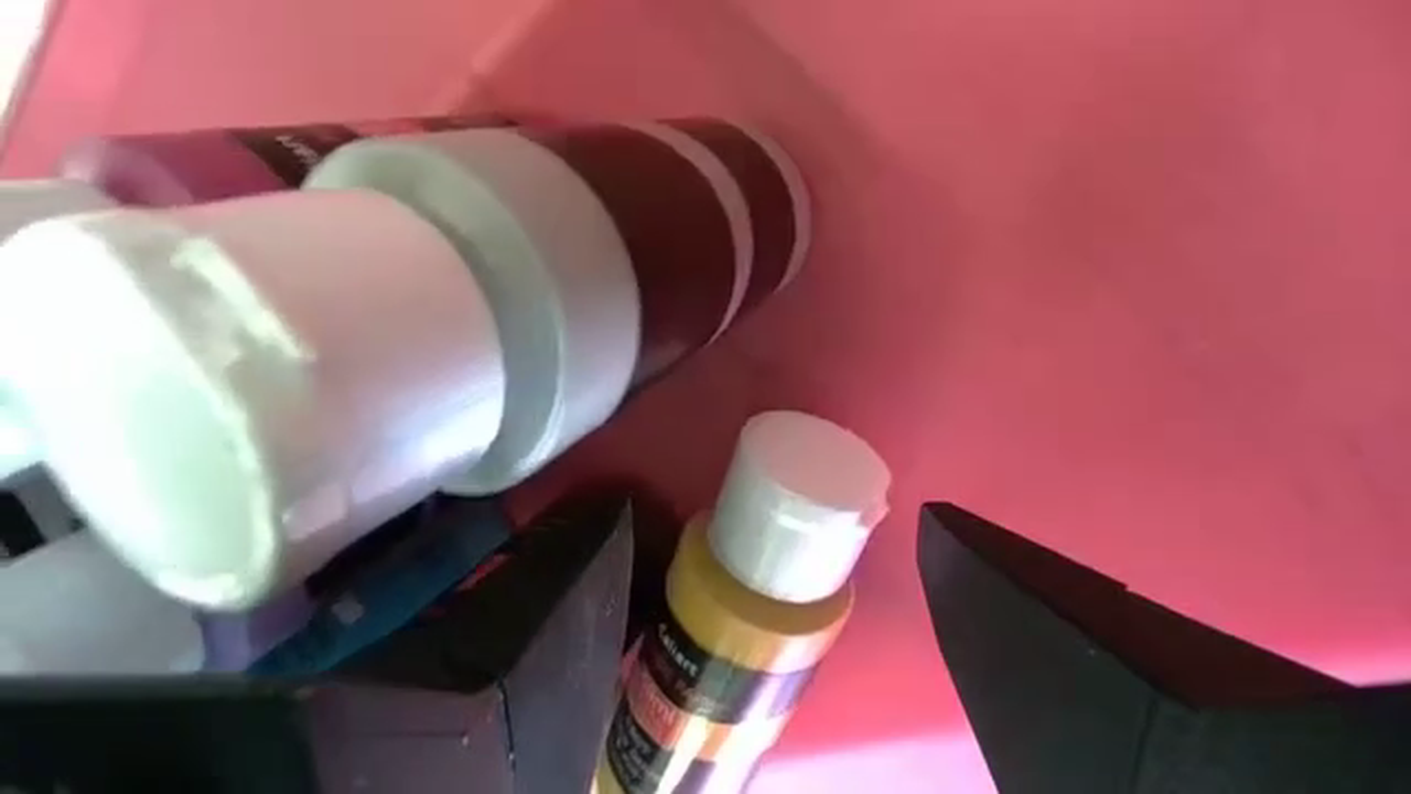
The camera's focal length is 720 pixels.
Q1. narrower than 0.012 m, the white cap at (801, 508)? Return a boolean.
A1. false

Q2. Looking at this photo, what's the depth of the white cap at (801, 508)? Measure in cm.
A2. 10.2 cm

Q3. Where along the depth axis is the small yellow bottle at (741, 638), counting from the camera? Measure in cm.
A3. 10.9 cm

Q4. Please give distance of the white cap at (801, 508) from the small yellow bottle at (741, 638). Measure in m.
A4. 0.024 m

